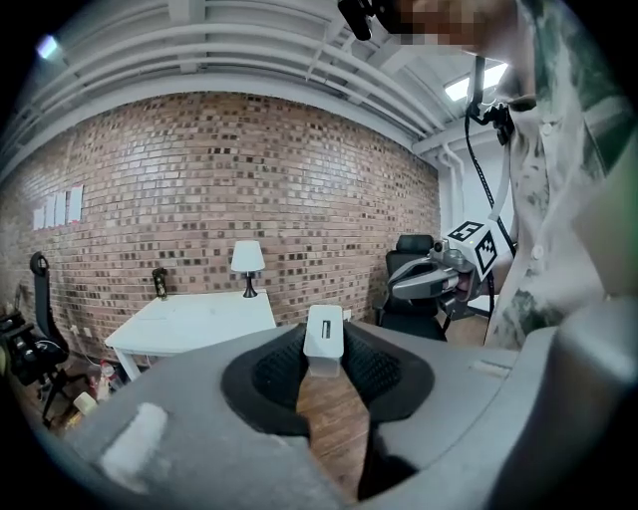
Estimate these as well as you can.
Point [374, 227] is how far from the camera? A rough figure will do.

Point [374, 227] lies at roughly 53 inches from the camera.

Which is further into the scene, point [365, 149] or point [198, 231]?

For point [365, 149] versus point [198, 231], the deeper object is point [365, 149].

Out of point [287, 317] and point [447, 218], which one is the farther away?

Of point [287, 317] and point [447, 218], the one farther from the camera is point [447, 218].

